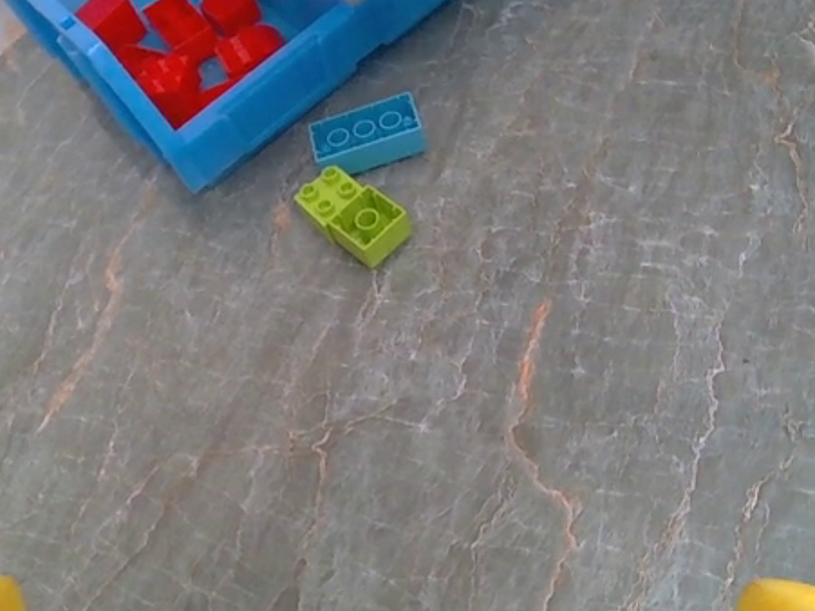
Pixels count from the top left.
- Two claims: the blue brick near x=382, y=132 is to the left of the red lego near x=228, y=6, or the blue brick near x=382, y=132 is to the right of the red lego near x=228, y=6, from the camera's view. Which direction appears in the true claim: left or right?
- Right.
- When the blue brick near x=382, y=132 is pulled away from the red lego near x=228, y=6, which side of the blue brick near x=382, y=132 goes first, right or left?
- Right.
